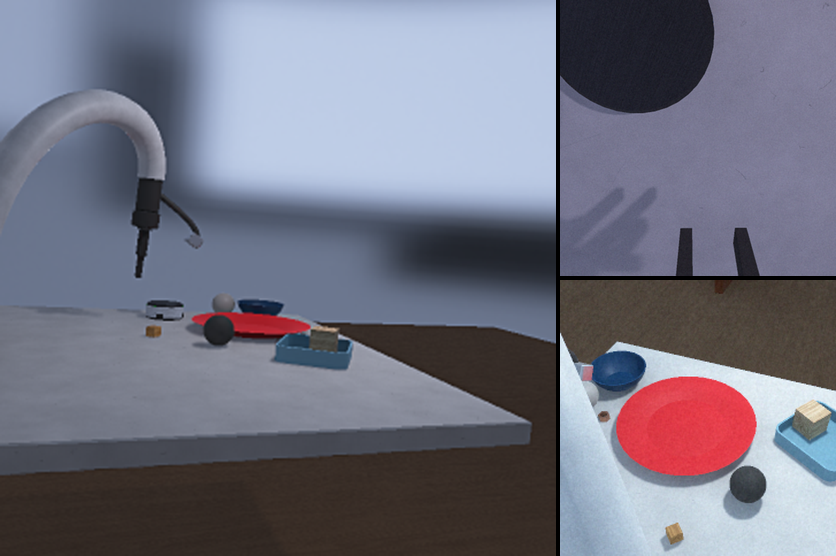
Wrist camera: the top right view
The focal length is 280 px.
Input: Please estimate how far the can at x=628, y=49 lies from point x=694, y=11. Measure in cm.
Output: about 4 centimetres
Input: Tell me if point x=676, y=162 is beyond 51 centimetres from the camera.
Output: no
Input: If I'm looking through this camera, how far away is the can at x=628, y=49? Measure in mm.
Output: about 136 millimetres
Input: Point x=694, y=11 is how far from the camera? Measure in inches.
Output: about 5 inches
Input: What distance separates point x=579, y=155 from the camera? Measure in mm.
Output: about 219 millimetres
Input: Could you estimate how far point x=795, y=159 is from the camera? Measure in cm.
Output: about 23 centimetres
